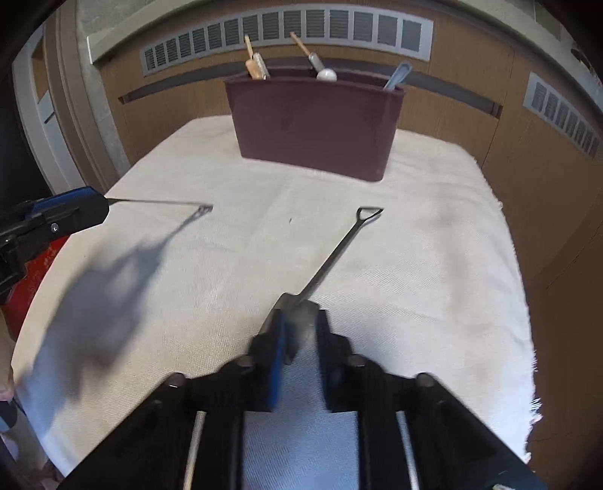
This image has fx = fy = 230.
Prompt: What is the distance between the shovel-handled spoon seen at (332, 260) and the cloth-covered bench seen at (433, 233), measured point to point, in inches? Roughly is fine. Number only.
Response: 4

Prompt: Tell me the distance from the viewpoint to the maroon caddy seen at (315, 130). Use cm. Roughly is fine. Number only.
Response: 21

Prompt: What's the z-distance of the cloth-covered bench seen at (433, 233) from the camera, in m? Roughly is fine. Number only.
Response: 0.18

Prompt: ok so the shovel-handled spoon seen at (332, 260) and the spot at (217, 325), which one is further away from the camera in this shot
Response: shovel-handled spoon seen at (332, 260)

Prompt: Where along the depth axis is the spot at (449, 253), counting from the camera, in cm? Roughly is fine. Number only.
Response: 17

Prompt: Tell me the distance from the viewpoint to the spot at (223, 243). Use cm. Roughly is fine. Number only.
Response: 18

